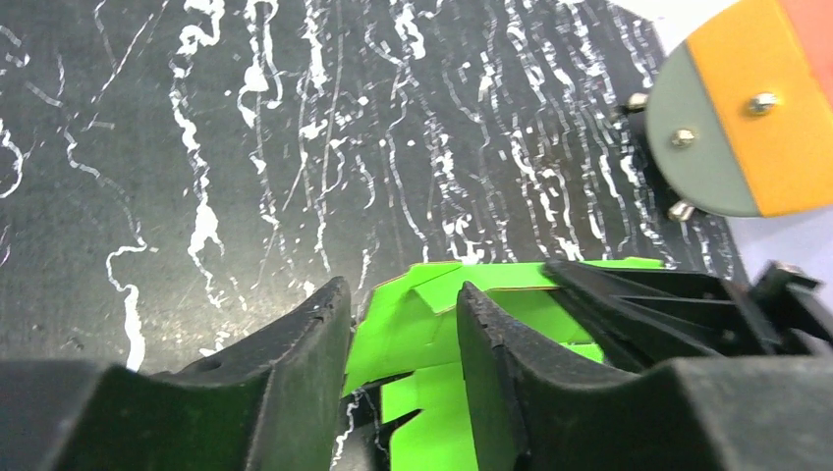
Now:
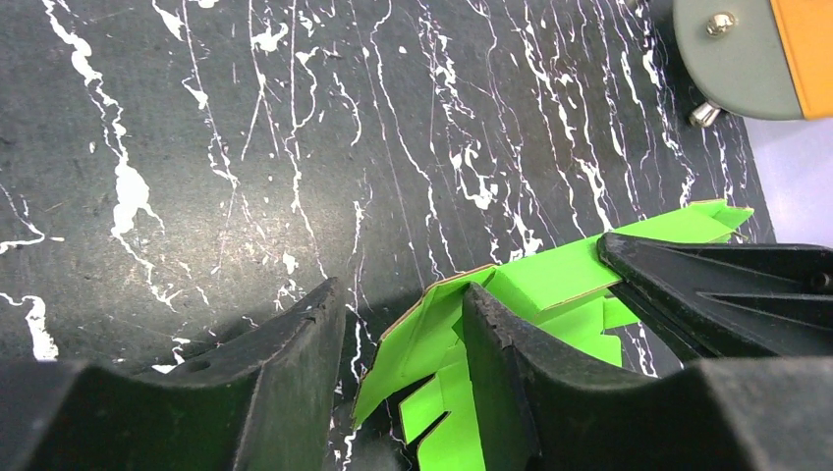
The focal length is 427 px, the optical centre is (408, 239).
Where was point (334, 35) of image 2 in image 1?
[360, 130]
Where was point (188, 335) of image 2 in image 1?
[229, 330]
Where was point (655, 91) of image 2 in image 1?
[632, 188]
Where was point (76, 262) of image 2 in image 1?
[162, 267]
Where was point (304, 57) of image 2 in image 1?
[336, 143]
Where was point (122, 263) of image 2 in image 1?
[191, 272]
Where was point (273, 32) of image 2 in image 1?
[316, 125]
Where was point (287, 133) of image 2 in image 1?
[318, 195]
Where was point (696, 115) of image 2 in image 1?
[674, 211]
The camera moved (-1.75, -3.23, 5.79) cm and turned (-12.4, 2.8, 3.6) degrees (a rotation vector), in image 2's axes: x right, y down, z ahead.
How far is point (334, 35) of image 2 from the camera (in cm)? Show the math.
Same point in image 1: (360, 130)
Lens distortion: small
Corrected for the turn = (360, 130) rotated by (12.4, -2.8, -3.6) degrees = (323, 27)
Shift in x = 323 - 334 = -11 px
Pixels from centre = 323 - 408 = -85 px
Depth = (focal length * move right - pixels from centre * move ahead) / shift = (427 * (-1.75) - (-85) * 5.79) / (-11) = (-747.25 - (-492.15)) / (-11) = -255.1 / (-11) = 23.2 cm
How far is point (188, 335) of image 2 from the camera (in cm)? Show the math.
Same point in image 1: (229, 330)
Lens distortion: small
Corrected for the turn = (229, 330) rotated by (12.4, -2.8, -3.6) degrees = (212, 249)
Shift in y = 249 - 335 = -86 px
Pixels from centre = 249 - 239 = 10 px
Depth = (focal length * move down - pixels from centre * move ahead) / shift = (427 * (-3.23) - 10 * 5.79) / (-86) = (-1379.21 - 57.9) / (-86) = -1437.11 / (-86) = 16.7 cm
